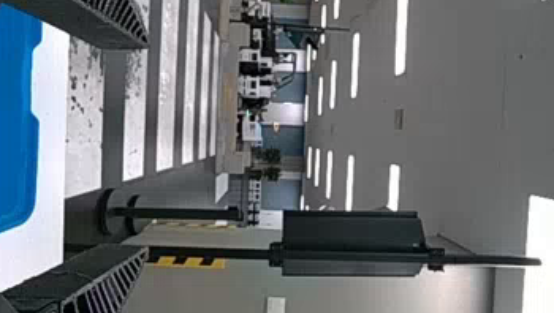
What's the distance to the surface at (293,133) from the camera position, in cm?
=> From the lens, the surface at (293,133) is about 1185.4 centimetres away.
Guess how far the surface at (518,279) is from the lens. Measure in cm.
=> The camera sees the surface at (518,279) at a depth of 217.7 centimetres.
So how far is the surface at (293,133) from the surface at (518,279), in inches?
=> The direct distance between the surface at (293,133) and the surface at (518,279) works out to 387.8 inches.
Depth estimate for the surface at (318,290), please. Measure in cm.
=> Seen from the camera, the surface at (318,290) lies at a depth of 243.0 centimetres.
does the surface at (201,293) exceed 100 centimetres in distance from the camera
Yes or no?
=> Yes
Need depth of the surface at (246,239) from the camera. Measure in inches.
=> In camera coordinates, the surface at (246,239) has a depth of 110.1 inches.
